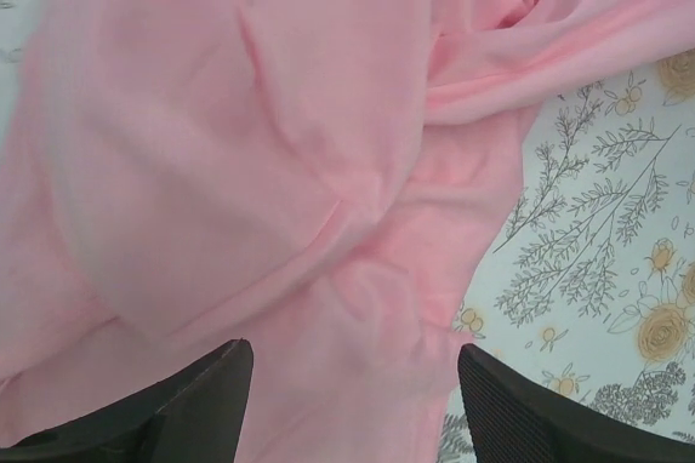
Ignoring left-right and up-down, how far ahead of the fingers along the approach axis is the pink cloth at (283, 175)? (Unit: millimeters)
99

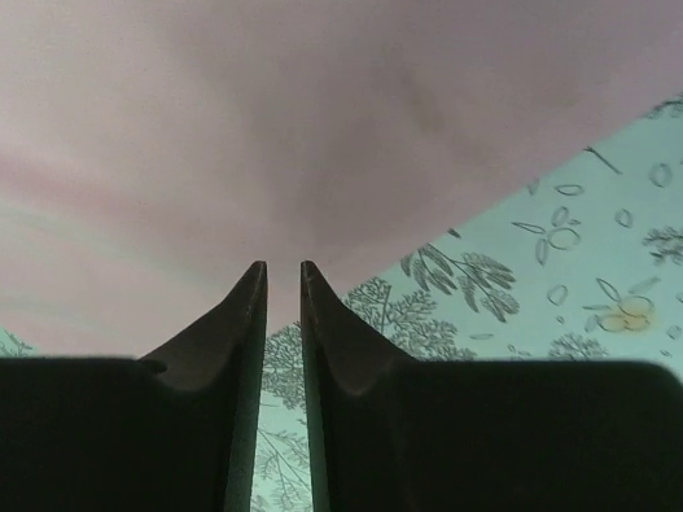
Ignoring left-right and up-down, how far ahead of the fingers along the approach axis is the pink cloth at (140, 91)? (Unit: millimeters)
37

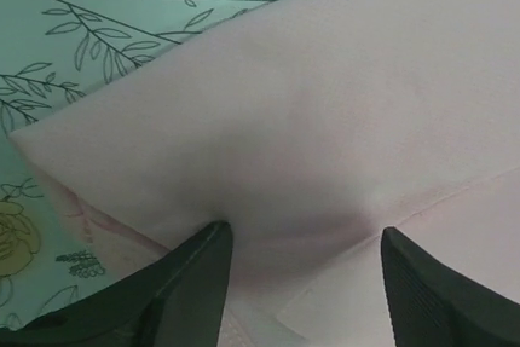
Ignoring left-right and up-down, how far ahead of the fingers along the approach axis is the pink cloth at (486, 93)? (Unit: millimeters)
40

